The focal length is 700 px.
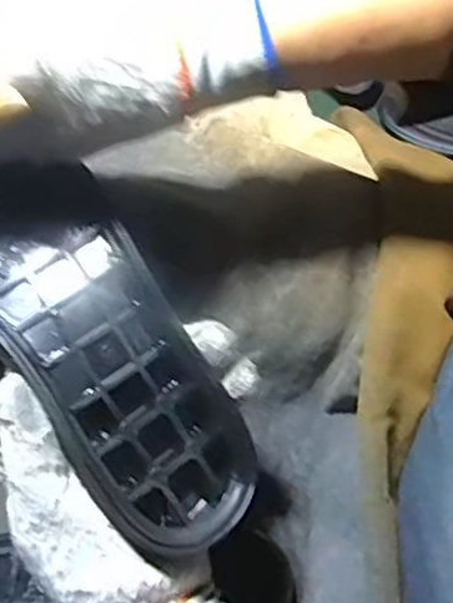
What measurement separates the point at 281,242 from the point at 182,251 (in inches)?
2.32

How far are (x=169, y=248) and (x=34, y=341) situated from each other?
4.35 inches

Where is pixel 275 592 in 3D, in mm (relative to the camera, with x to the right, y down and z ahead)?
(25, 156, 437)

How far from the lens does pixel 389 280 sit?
402 mm

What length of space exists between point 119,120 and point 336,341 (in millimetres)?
204

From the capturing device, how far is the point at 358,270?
0.424 meters

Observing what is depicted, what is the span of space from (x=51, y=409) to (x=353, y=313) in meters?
0.191

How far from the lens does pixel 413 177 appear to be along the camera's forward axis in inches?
18.15

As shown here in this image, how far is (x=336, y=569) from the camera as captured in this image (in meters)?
0.427

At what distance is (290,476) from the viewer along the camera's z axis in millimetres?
461

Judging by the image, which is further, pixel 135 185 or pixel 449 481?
pixel 135 185

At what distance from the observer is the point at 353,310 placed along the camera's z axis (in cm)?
43.1

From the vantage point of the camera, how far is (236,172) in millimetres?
449

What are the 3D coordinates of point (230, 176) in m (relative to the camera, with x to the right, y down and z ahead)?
(0.003, -0.081, 0.448)

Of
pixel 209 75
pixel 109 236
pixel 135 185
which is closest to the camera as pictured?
pixel 209 75

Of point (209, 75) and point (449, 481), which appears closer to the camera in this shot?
point (209, 75)

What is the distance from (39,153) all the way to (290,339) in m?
0.187

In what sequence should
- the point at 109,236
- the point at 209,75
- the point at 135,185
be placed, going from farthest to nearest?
1. the point at 135,185
2. the point at 109,236
3. the point at 209,75

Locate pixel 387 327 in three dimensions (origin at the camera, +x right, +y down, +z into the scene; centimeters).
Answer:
(8.6, 1.1, 40.1)

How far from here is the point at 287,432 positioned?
46.1cm

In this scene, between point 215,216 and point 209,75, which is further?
point 215,216

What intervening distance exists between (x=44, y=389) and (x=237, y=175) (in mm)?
191

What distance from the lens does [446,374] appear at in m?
0.395
